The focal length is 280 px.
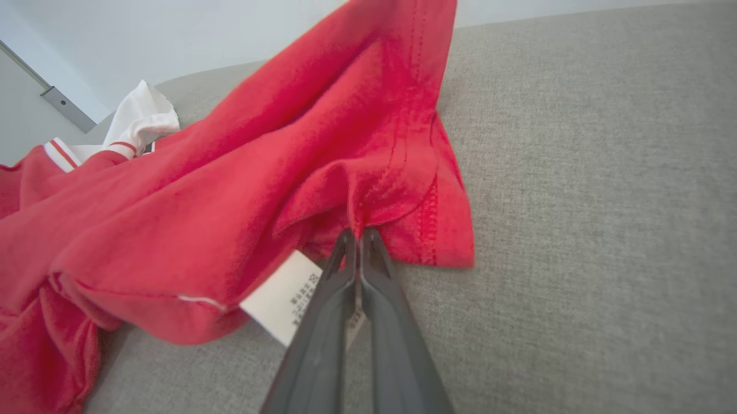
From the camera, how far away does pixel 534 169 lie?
0.120 meters

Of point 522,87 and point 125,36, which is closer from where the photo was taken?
point 522,87

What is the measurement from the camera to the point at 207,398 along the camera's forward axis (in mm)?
111

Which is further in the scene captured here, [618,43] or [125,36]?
[125,36]

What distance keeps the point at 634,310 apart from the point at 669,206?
4.3cm

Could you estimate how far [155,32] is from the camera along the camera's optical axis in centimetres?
55.4

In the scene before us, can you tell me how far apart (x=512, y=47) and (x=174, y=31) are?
2.147 ft

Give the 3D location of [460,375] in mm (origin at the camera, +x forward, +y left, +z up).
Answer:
(86, -28, -46)

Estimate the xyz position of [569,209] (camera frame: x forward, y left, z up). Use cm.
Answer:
(10.5, -7.5, 0.7)

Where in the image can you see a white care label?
[284, 296]

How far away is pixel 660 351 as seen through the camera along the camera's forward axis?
2.89 inches

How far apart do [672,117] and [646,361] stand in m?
0.107

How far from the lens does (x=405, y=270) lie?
0.112 metres

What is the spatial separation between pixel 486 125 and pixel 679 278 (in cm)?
10.1

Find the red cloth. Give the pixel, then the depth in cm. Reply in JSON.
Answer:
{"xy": [368, 195], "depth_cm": 11.1}

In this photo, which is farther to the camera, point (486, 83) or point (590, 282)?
point (486, 83)

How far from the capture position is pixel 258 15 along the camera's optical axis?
0.463 m

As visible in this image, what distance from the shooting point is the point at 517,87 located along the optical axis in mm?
157

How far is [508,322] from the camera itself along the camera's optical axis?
0.296ft
